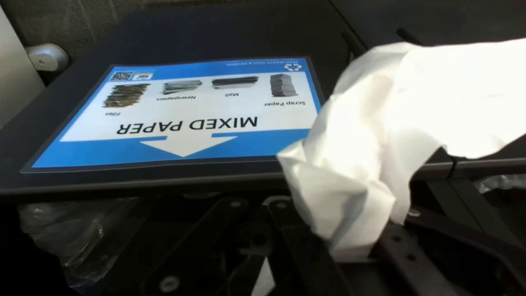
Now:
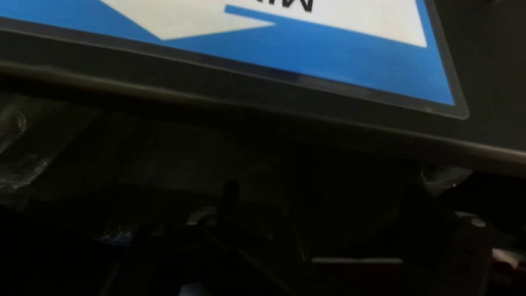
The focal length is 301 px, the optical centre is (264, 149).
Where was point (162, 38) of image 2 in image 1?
[183, 156]
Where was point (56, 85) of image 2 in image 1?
[137, 188]
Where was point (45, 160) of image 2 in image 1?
[113, 258]
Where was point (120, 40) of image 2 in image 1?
[163, 161]
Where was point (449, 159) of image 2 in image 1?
hidden
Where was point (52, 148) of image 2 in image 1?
[117, 248]
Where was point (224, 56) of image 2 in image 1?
[213, 157]
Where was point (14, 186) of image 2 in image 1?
[94, 280]
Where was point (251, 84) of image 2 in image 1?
[228, 167]
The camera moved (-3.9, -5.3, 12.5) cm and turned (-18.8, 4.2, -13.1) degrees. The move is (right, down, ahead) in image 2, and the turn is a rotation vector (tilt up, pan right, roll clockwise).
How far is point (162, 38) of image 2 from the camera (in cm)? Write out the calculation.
Match in image 1: (183, 156)
Lens distortion: small
With the camera's turn undone = (183, 156) rotated by (18.8, -4.2, 13.1) degrees = (166, 31)
Shift in y = 31 − 38 = -7 px, too small to triangulate
Depth ≈ 13.9 cm
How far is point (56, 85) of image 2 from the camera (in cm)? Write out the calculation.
Match in image 1: (137, 188)
Lens distortion: small
With the camera's turn undone = (137, 188) rotated by (18.8, -4.2, 13.1) degrees = (112, 54)
Shift in x = 112 − 56 = 56 px
Pixels from centre = 112 − 264 = -152 px
Depth = (focal length × move right − pixels from centre × move ahead) / shift = (301 × (-3.9) − (-152) × 12.5) / 56 = (-1173.9 − (-1900)) / 56 = 726.1 / 56 = 13.0 cm
